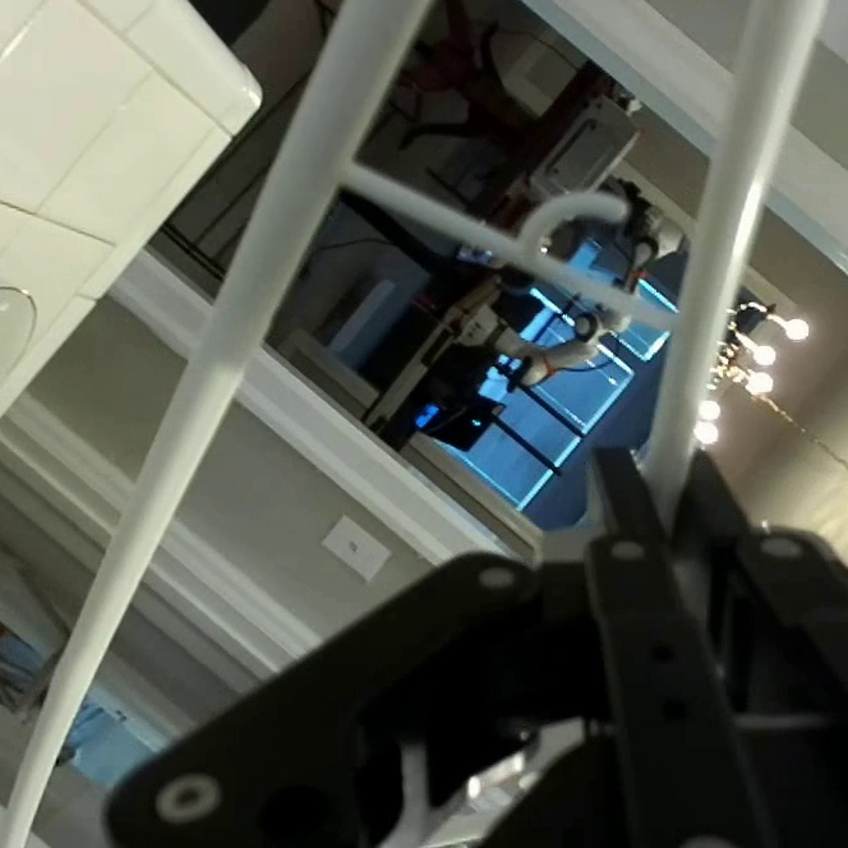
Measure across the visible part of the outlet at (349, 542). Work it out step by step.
True size ≈ 11.4 cm
Endpoints: (332, 528), (380, 568)
Size in the image = √((380 - 332)² + (568 - 528)²) = 62 px
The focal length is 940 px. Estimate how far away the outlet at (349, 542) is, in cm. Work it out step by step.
Distance = focal length × true size / size in the image = 940 × 11.4 / 62 = 172.8 cm
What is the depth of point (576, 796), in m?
0.09
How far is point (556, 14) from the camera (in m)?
1.74
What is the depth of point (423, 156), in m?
4.00
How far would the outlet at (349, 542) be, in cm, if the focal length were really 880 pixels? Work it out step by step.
Distance = focal length × true size / size in the image = 880 × 11.4 / 62 = 161.8 cm
